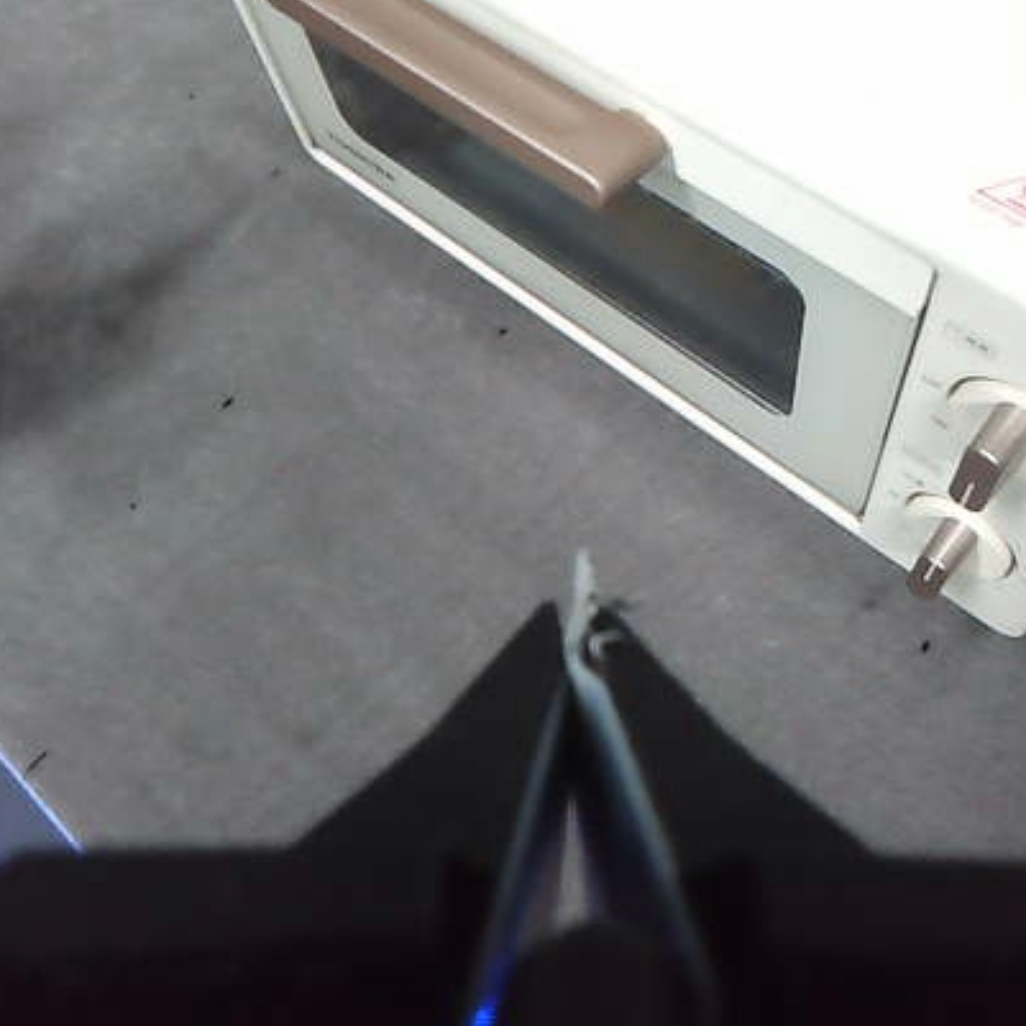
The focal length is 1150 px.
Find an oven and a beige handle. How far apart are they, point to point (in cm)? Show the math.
Oven: pixel (814, 29), depth ≈ 29.6 cm
Beige handle: pixel (469, 78), depth ≈ 31.3 cm
Gap in the image plane ≈ 9.0 cm
Depth gap = 31.3 - 29.6 = 1.7 cm
Total distance = √(gap in the image plane² + depth gap²) = √(9.0² + 1.7²) = 9.2 cm
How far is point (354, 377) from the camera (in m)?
0.497
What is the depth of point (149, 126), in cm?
57.3
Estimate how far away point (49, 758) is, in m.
0.434
